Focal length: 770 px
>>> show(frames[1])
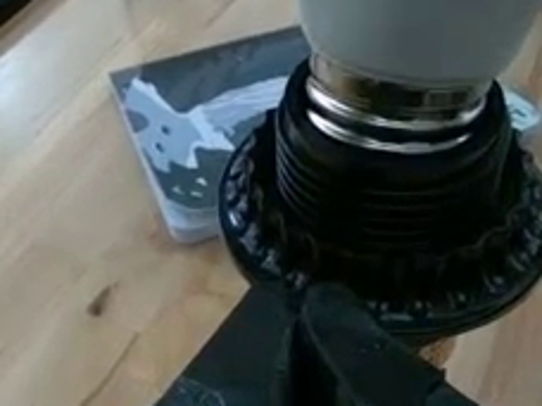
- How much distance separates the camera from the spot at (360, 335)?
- It's 0.086 m away.
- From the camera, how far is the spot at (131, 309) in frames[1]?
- The camera is 0.366 m from the spot at (131, 309) in frames[1].
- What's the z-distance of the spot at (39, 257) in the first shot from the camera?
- I'd estimate 0.390 m.
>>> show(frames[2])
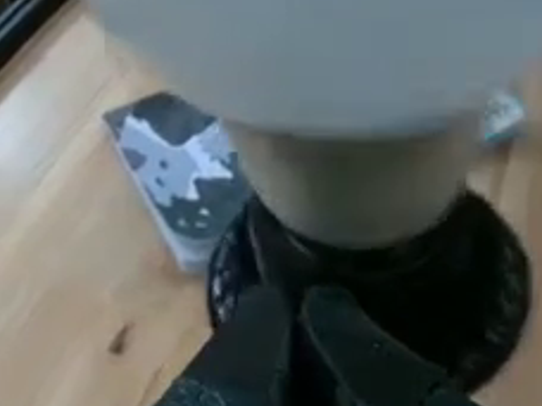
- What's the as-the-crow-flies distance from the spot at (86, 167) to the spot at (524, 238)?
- Somewhere around 0.258 m.
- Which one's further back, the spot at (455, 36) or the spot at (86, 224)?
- My answer is the spot at (86, 224).
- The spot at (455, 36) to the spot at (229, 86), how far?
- Around 0.022 m.
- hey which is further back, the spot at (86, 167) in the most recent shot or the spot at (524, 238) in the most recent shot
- That would be the spot at (86, 167) in the most recent shot.
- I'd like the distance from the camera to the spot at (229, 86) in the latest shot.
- That's 0.076 m.
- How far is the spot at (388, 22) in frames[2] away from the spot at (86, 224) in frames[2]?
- 0.389 m
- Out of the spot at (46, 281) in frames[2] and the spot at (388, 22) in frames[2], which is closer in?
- That would be the spot at (388, 22) in frames[2].
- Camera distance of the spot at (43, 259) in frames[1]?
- It's 0.389 m away.
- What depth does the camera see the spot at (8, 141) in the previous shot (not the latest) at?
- That's 0.455 m.
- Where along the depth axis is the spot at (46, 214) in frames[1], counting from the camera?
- It's roughly 0.411 m from the lens.
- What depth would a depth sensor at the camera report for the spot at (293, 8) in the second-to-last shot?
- 0.553 m, roughly.
